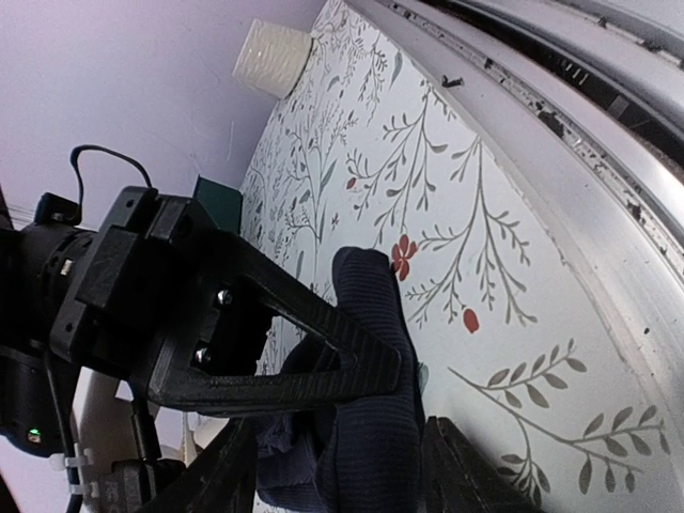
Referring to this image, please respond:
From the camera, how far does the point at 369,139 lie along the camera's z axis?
0.206 m

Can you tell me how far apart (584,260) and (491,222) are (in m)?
0.035

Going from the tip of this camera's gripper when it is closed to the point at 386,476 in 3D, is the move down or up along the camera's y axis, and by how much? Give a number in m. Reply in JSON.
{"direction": "down", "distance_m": 0.017}

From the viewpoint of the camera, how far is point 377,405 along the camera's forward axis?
4.27 inches

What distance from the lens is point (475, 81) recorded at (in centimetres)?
15.7

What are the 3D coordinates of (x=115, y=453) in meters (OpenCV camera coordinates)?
(-0.085, 0.077, 0.107)

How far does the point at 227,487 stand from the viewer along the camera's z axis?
6.8 cm

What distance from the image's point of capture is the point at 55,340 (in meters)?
0.087

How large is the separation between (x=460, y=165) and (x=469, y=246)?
0.033 metres

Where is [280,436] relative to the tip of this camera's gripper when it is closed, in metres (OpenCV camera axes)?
(-0.028, 0.035, 0.060)

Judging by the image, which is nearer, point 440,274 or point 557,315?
point 557,315

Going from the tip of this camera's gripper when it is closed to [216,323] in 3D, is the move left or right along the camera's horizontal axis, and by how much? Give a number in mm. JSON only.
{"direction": "left", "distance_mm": 41}

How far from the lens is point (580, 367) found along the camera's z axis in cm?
7.1

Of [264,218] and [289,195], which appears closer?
[289,195]

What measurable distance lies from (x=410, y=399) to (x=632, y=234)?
87 millimetres

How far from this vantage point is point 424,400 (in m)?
0.117

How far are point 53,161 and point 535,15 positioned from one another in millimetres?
878

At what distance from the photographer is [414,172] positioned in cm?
15.8

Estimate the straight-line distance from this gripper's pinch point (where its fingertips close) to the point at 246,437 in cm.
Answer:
2.6

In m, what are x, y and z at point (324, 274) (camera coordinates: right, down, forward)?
(-0.009, 0.014, 0.219)

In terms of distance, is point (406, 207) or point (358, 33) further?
point (358, 33)

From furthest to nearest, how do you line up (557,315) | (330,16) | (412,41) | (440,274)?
(330,16)
(412,41)
(440,274)
(557,315)

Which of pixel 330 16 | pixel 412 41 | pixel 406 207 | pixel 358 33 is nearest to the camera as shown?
pixel 406 207

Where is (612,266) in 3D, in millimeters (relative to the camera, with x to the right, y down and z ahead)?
(72, 4, 77)

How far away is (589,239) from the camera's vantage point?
8.6cm

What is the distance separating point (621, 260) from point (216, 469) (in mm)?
111

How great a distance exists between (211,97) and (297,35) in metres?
0.254
